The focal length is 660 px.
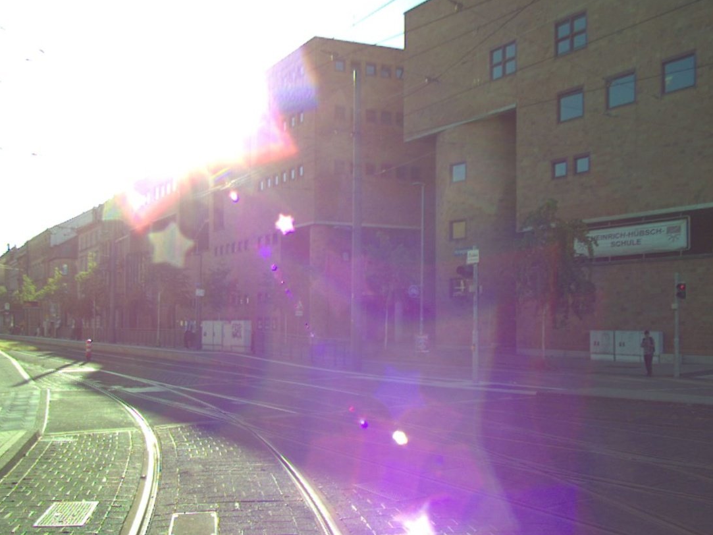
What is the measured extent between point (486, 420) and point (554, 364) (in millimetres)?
18341

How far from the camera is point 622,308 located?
103 feet

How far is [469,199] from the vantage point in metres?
39.1

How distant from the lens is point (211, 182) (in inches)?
2376

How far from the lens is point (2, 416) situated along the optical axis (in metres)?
9.52

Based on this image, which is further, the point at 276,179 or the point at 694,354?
the point at 276,179

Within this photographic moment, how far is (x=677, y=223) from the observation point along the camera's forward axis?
30.1m

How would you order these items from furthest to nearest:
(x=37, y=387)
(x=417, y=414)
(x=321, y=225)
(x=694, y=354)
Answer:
(x=321, y=225)
(x=694, y=354)
(x=37, y=387)
(x=417, y=414)

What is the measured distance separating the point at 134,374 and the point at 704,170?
80.5 feet

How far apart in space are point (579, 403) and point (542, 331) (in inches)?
883

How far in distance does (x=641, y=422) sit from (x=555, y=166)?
2651 centimetres

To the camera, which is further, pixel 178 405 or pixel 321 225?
pixel 321 225

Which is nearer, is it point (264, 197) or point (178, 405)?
point (178, 405)

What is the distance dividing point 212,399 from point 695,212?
1006 inches

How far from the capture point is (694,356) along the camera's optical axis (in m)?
29.0

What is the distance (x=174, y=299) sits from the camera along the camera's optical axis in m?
58.6

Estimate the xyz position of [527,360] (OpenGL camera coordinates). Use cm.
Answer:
(801, -433, -3191)

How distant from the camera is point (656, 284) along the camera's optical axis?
30.4 metres

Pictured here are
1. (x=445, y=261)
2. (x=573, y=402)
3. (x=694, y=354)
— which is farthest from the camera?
(x=445, y=261)

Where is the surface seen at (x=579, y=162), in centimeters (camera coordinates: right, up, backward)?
(1126, 516, -3517)

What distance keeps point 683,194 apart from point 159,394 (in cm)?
2502

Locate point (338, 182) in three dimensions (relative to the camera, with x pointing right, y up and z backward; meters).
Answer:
(-1.38, 5.78, -46.82)

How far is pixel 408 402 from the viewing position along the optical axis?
12.5 m
